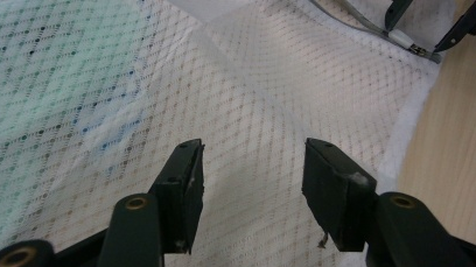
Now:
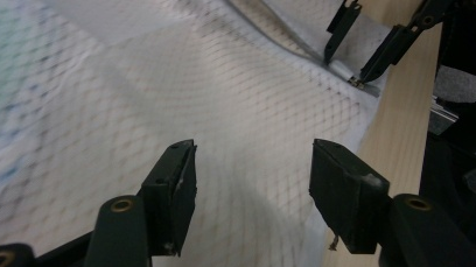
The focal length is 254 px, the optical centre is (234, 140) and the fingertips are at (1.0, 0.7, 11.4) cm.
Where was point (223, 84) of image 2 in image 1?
[293, 55]
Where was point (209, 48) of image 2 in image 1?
[276, 25]
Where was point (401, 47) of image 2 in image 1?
out of view
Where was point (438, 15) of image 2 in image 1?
out of view
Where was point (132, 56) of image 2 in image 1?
[222, 31]
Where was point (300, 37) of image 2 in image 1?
[359, 12]
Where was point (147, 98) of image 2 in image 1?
[236, 66]
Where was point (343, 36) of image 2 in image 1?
[407, 4]
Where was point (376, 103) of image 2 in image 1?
[437, 68]
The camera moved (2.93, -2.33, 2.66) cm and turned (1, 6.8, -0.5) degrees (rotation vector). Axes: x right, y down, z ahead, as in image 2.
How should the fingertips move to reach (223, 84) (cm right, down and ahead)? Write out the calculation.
Same point in image 1: (293, 55)
Lens distortion: small
With the camera's turn undone = (293, 55) rotated by (-1, -6.8, 0.5) degrees = (262, 62)
Parallax in x = 262 − 223 = 39 px
Pixels from centre = 262 − 234 = 28 px
Depth = (focal length × move right − pixels from centre × move ahead) ÷ parallax = (254 × 2.93 − 28 × 2.66) ÷ 39 = (744.22 − 74.48) ÷ 39 = 669.74 ÷ 39 = 17.2 cm
Right of the camera = (x − centre x) × depth ÷ focal length = (223 − 234) × 17.2 ÷ 254 = -0.7 cm
Down from the camera = (y − centre y) × depth ÷ focal length = (84 − 140) × 17.2 ÷ 254 = -3.8 cm
From the fingertips = (right, down, depth) − fingertips = (-0.7, -3.8, 17.2) − (1.0, 0.7, 11.4) = (-1.7, -4.5, 5.8) cm
Between the fingers? no
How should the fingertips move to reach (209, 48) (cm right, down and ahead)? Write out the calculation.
Same point in image 1: (276, 25)
Lens distortion: small
With the camera's turn undone = (276, 25) rotated by (-1, -6.8, 0.5) degrees = (246, 32)
Parallax in x = 246 − 209 = 37 px
Pixels from centre = 246 − 234 = 12 px
Depth = (focal length × move right − pixels from centre × move ahead) ÷ parallax = (254 × 2.93 − 12 × 2.66) ÷ 37 = (744.22 − 31.92) ÷ 37 = 712.3 ÷ 37 = 19.3 cm
Right of the camera = (x − centre x) × depth ÷ focal length = (209 − 234) × 19.3 ÷ 254 = -1.9 cm
Down from the camera = (y − centre y) × depth ÷ focal length = (48 − 140) × 19.3 ÷ 254 = -7.0 cm
From the fingertips = (right, down, depth) − fingertips = (-1.9, -7.0, 19.3) − (1.0, 0.7, 11.4) = (-2.9, -7.7, 7.9) cm
Between the fingers? no
